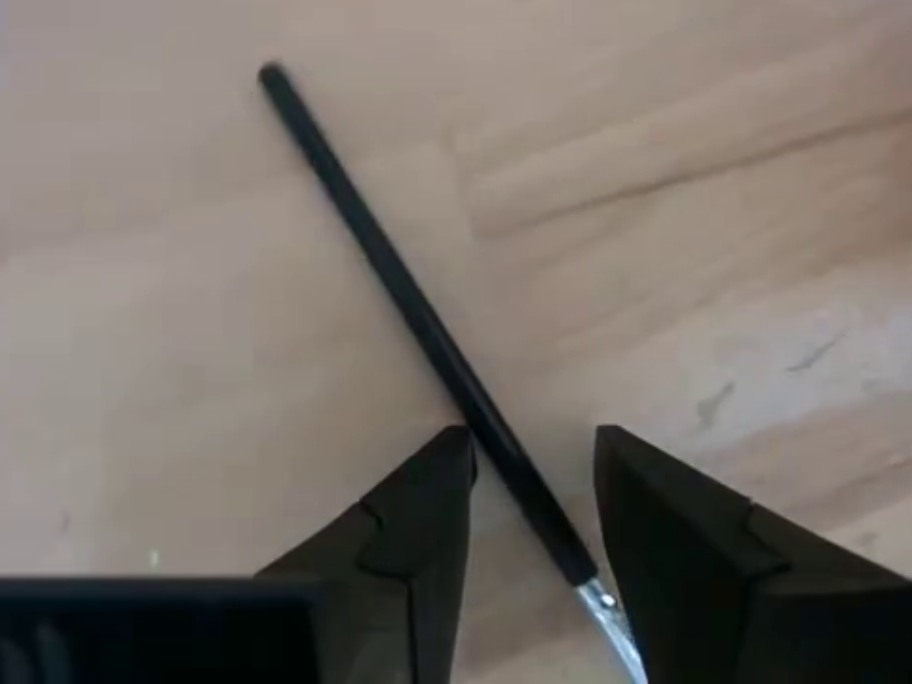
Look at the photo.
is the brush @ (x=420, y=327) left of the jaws yes
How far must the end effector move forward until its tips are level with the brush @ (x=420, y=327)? The approach-axis offset between the TCP and the brush @ (x=420, y=327) is 0.008m.
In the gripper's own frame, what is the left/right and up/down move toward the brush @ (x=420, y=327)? To center the brush @ (x=420, y=327) on the tool axis, the gripper moves 0.019m to the left and 0.020m up.
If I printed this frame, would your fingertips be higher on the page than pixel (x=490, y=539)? Yes.
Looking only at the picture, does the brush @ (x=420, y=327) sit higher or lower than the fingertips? The brush @ (x=420, y=327) is higher in the picture.
